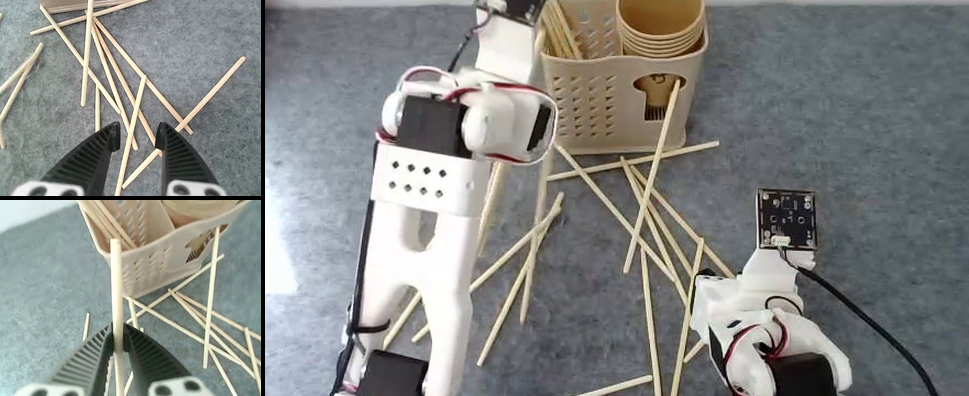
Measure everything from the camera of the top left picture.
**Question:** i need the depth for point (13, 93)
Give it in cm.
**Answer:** approx. 23.7 centimeters

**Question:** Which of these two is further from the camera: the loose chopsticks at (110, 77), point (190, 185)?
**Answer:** the loose chopsticks at (110, 77)

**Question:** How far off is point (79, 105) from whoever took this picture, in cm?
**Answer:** approx. 22.4 centimeters

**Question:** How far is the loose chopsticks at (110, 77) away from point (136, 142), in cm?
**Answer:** approx. 8.3 centimeters

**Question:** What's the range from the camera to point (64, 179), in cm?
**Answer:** approx. 7.9 centimeters

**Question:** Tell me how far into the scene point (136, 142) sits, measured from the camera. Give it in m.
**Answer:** approx. 0.202 meters

